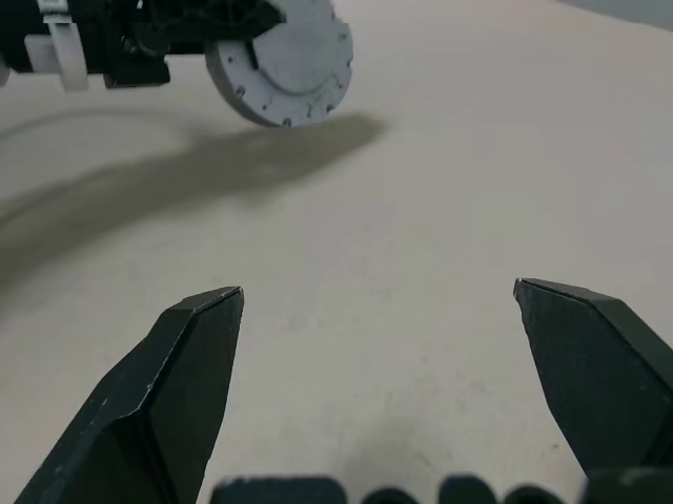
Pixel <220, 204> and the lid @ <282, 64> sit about 86 mm from each other.
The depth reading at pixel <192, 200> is 236 mm.
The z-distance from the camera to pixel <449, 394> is 162 mm.
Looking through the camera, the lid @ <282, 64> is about 232 mm away.
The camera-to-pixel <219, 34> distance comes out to 204 mm.
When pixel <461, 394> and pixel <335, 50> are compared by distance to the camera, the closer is pixel <461, 394>.
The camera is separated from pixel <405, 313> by 189 mm.
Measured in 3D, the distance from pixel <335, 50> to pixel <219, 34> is 77 mm.
